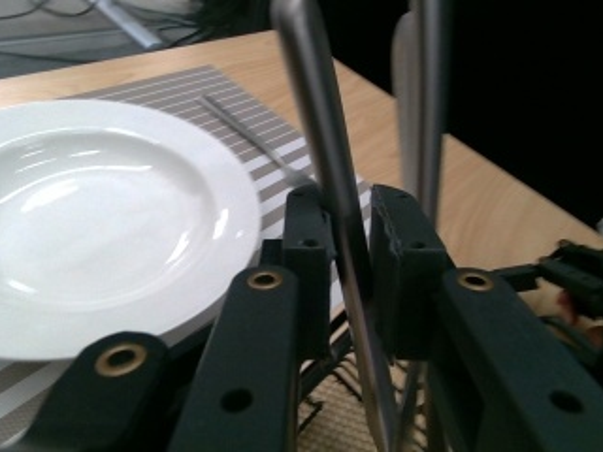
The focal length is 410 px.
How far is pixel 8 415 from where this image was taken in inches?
7.94

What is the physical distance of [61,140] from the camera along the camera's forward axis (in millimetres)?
299

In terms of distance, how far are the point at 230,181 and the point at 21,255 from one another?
13.6 cm

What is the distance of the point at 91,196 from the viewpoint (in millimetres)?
293

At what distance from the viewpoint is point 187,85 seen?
0.43 meters

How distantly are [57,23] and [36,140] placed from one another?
1.76m

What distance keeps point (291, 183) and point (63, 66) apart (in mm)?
1501

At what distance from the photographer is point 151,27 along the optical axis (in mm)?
1822

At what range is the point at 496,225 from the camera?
40.0 cm

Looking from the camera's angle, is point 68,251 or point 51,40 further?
point 51,40

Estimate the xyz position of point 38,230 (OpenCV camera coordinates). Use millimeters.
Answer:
(-166, 3, 265)

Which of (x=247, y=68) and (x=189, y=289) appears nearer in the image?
(x=189, y=289)

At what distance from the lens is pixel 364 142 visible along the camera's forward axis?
44.2 centimetres

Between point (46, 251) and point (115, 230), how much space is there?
0.04m

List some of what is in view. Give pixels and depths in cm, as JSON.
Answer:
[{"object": "white plate", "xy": [80, 217], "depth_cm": 28.0}]

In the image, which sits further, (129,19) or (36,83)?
(129,19)

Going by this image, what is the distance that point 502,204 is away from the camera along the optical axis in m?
0.43

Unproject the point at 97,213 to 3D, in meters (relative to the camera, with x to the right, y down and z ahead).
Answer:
(-0.139, -0.008, 0.285)
